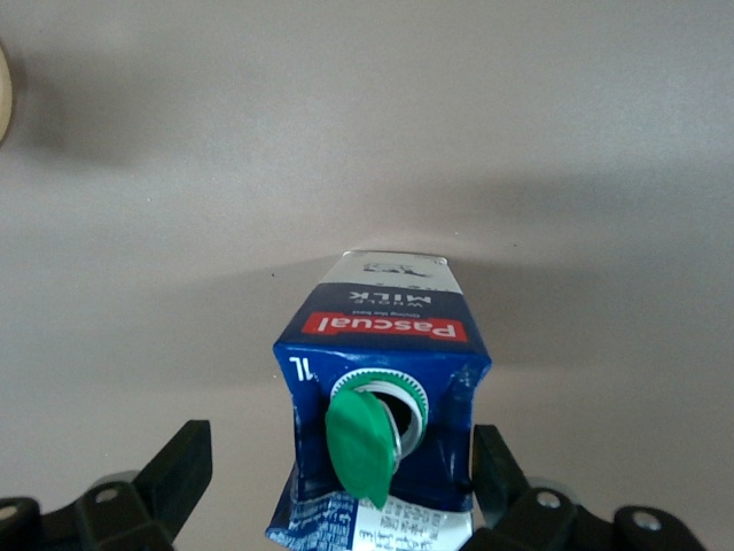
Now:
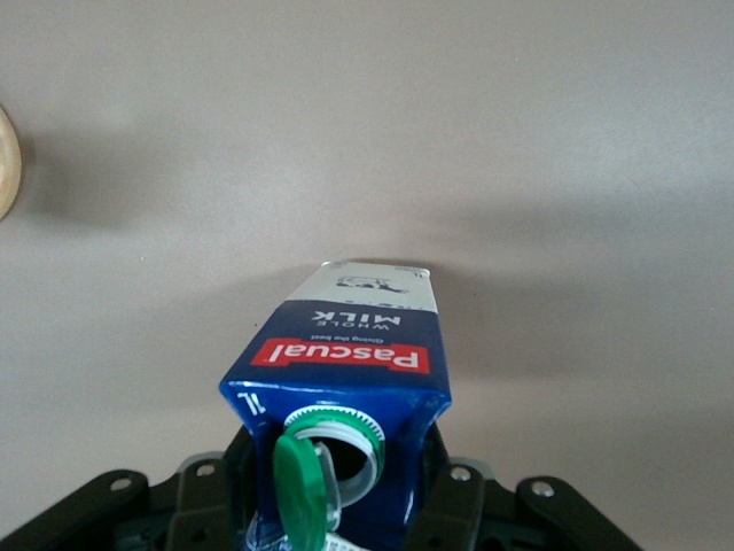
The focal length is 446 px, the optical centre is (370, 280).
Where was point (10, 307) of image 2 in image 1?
[7, 251]
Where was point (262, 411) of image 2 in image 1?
moved
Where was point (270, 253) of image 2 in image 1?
[289, 195]
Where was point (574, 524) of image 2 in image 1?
on the gripper
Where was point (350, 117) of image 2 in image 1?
[383, 39]
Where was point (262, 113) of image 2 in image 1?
[282, 33]
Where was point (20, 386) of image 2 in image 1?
[21, 336]
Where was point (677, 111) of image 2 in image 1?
out of view
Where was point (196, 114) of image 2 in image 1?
[208, 33]
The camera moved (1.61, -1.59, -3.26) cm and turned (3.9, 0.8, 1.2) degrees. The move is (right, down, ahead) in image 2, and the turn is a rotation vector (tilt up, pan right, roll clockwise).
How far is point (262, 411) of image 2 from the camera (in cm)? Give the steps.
In image 1: it moved, so can't triangulate
Depth ~ 12.9 cm
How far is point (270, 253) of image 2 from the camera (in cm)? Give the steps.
In image 1: (289, 195)
Lens distortion: small
Corrected for the turn = (289, 195) rotated by (-3.9, -0.8, -1.2) degrees = (282, 228)
Shift in y = 228 - 253 = -25 px
Pixels from centre = 228 - 280 = -52 px
Depth = (focal length * move down - pixels from centre * move ahead) / shift = (446 * (-1.59) - (-52) * (-3.26)) / (-25) = (-709.14 - 169.52) / (-25) = -878.66 / (-25) = 35.1 cm
